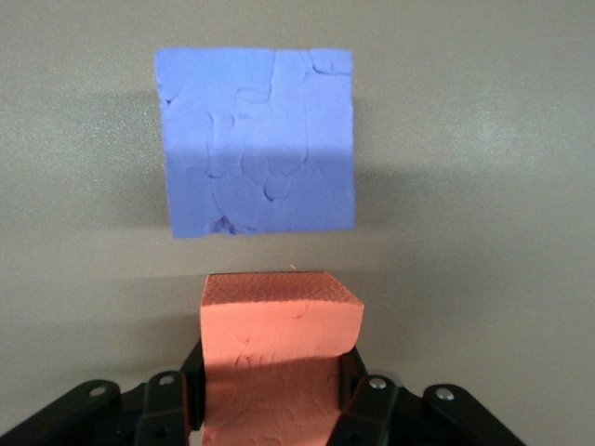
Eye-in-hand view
Prompt: I'm curious how wide the block seen at (257, 120) is. I need it in mm.
Response: 60 millimeters.

Prompt: At what distance from the camera does the block seen at (257, 120) appear (mm)?
Response: 114 millimeters.

